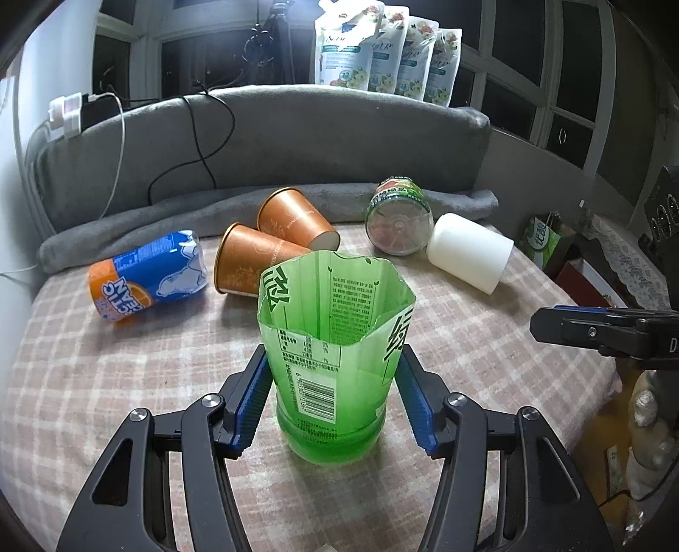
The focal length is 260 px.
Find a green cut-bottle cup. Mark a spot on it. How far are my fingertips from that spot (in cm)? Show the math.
Where the fingertips would meet: at (333, 350), depth: about 13.1 cm
Green cut-bottle cup: at (333, 315), depth: about 12.8 cm
Ahead = object depth - fingertip depth = 12.8 - 13.1 = -0.3 cm
Right of the fingertips: about 0.0 cm
Down from the fingertips: about -1.9 cm
Distance = sqrt(ahead^2 + right^2 + down^2) = sqrt((-0.3)^2 + 0.0^2 + (-1.9)^2) = 1.9 cm
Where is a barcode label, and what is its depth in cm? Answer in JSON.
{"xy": [314, 388], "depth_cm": 8.9}
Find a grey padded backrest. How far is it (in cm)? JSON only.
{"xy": [300, 133], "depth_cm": 31.8}
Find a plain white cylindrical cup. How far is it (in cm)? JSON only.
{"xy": [463, 248], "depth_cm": 26.6}
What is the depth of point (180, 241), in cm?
21.3
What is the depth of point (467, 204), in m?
0.402
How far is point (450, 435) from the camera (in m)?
0.063
